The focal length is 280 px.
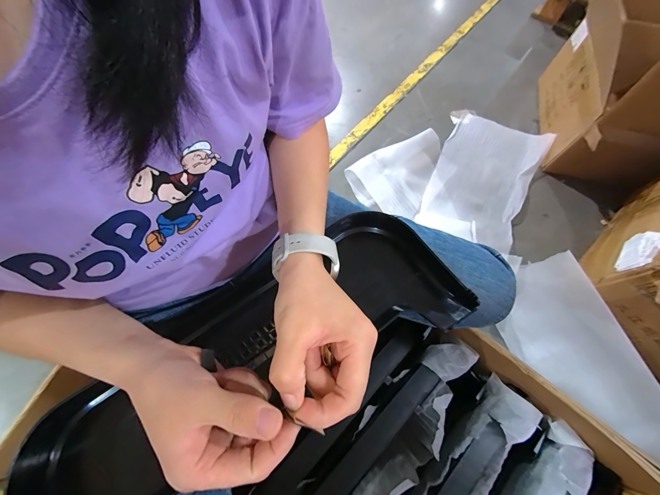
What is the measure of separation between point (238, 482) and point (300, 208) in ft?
0.67

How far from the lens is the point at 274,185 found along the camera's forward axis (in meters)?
0.32

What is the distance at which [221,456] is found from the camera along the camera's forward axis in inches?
6.85

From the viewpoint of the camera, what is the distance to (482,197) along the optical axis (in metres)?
0.94

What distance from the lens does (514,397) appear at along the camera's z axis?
0.50m

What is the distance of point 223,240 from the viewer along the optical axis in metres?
0.30

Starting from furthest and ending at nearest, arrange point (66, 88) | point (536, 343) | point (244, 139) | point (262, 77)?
1. point (536, 343)
2. point (244, 139)
3. point (262, 77)
4. point (66, 88)

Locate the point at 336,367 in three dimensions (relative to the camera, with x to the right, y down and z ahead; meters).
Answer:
(0.004, 0.086, 0.200)

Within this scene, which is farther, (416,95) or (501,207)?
(416,95)

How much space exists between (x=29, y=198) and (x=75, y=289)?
0.09m

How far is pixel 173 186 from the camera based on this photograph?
0.20m

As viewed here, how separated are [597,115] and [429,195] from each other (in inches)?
19.82

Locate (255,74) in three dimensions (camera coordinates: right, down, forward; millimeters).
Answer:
(-50, -116, 188)

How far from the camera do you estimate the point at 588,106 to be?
0.85m

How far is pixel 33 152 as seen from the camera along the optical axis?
0.470ft

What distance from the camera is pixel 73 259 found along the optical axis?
0.18 metres

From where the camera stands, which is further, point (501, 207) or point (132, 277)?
point (501, 207)

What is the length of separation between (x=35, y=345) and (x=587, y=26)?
1.52m

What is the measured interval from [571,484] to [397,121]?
3.691 ft

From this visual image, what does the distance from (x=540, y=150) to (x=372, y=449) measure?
1.07m

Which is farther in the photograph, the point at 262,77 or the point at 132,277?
the point at 132,277

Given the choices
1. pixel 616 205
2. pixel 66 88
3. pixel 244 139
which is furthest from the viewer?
pixel 616 205

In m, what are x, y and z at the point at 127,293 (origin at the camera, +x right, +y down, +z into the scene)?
(-0.209, 0.048, 0.289)
